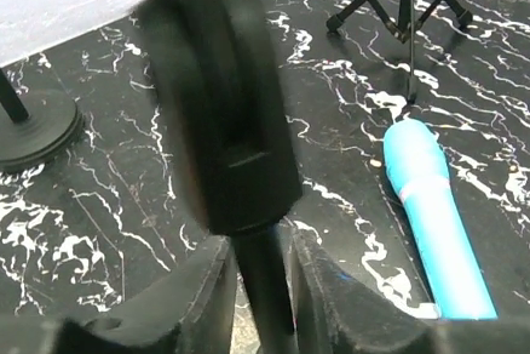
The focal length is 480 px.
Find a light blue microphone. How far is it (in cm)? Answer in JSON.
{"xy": [416, 166], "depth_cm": 34.9}
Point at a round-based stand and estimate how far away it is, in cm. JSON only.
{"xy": [5, 146], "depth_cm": 44.9}
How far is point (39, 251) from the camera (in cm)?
38.1
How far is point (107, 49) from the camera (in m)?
0.577
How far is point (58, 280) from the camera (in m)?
0.361
